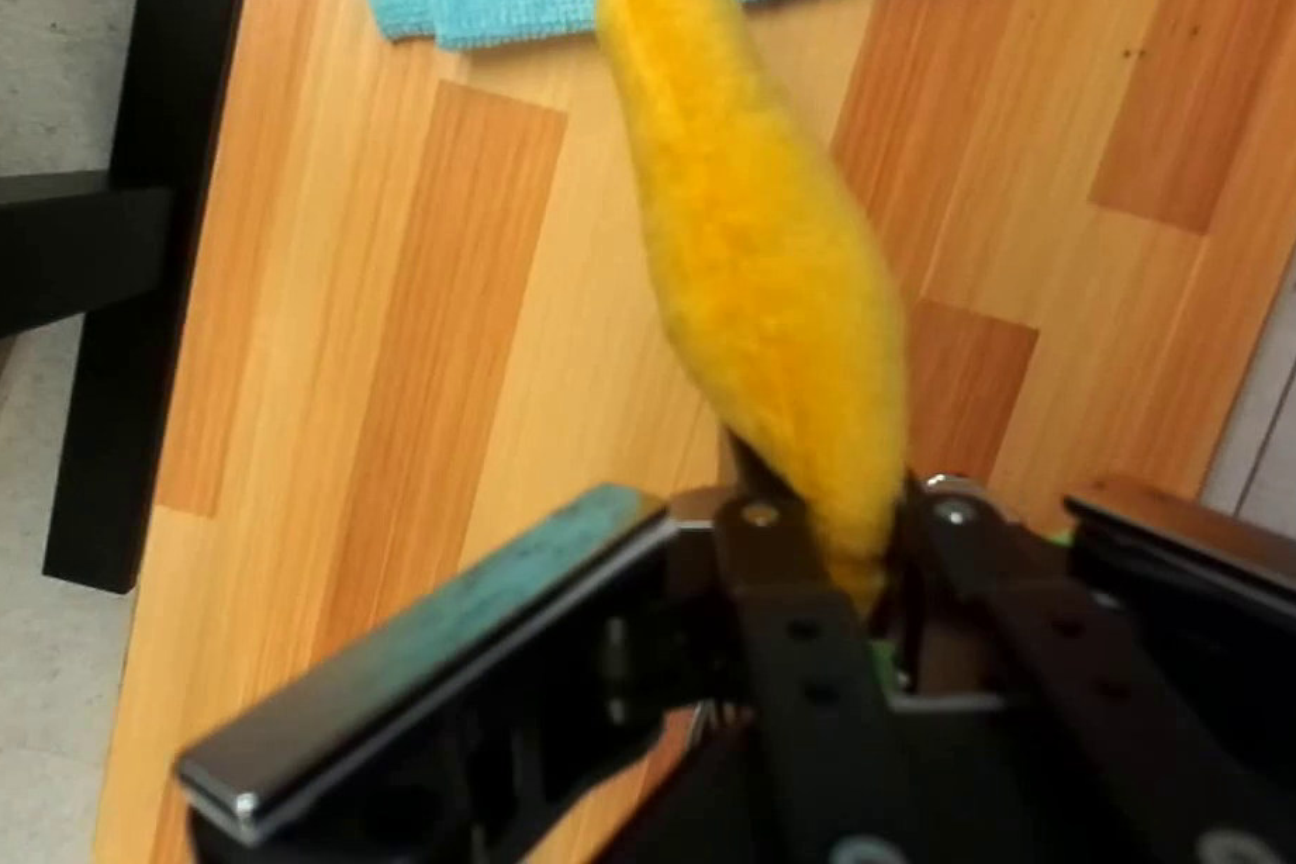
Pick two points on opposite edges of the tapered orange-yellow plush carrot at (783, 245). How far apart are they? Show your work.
Physical size ≈ 3.2 cm
Endpoints: (657, 298), (865, 211)
Size in the image = √((865 - 657)² + (298 - 211)²) = 225 px
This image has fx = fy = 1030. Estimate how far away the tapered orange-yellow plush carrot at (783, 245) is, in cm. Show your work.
Depth = focal length · physical size / size in the image = 1030 · 3.2 / 225 = 14.6 cm
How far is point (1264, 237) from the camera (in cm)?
23.8
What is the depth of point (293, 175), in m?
0.241
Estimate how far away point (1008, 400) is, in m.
0.248
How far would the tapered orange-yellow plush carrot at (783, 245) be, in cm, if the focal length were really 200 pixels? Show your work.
Depth = focal length · physical size / size in the image = 200 · 3.2 / 225 = 2.8 cm
